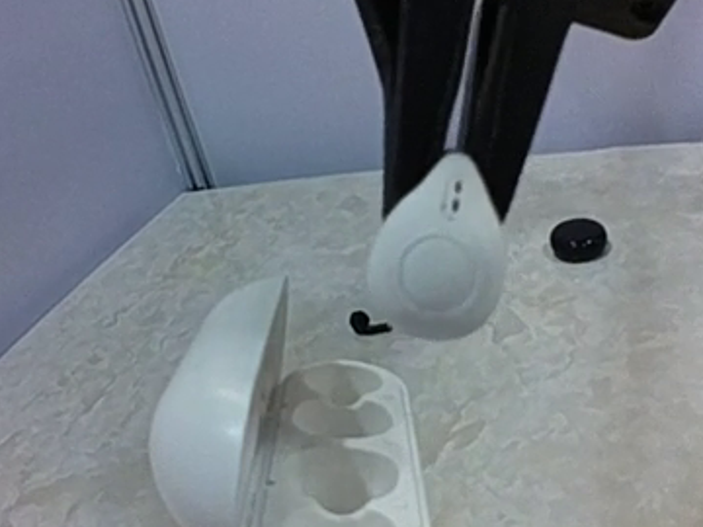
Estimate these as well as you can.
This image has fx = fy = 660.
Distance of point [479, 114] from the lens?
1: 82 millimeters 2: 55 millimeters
1: 82 millimeters
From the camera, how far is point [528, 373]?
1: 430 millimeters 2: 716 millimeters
1: 430 millimeters
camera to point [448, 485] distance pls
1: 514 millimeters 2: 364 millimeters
2: 364 millimeters
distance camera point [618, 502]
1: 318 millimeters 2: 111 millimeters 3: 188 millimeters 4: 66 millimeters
1: 318 millimeters
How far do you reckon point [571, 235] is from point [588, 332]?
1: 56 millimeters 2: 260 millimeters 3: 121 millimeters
3: 121 millimeters
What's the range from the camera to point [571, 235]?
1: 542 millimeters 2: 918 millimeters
1: 542 millimeters
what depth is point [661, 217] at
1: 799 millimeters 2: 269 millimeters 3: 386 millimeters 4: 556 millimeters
4: 556 millimeters
